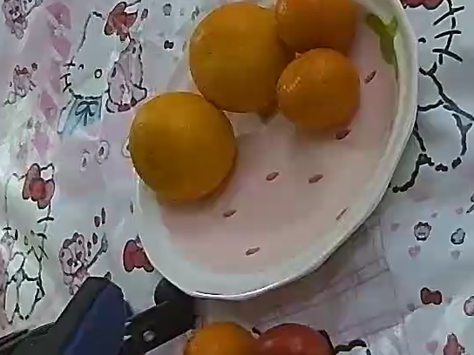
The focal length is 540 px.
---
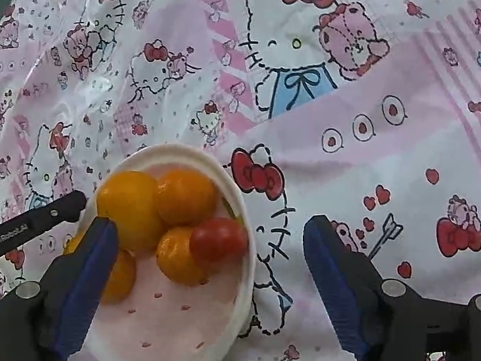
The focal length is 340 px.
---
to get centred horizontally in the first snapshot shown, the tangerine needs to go left.
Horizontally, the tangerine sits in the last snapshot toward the left.
